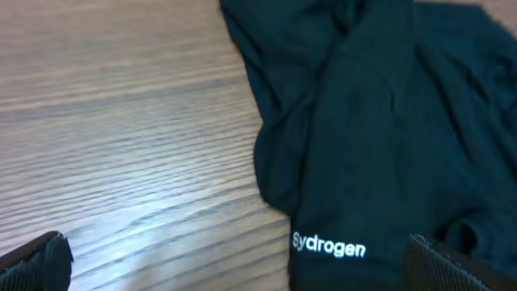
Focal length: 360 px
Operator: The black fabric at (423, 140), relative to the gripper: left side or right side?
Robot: The answer is right.
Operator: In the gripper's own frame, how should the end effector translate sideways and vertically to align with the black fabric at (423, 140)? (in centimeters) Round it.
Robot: It's 15 centimeters to the right and 6 centimeters down.
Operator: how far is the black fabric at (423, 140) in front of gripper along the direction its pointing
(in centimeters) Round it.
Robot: Still 18 centimeters.
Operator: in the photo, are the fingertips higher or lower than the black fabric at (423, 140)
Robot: In the photo, the fingertips appear lower than the black fabric at (423, 140).
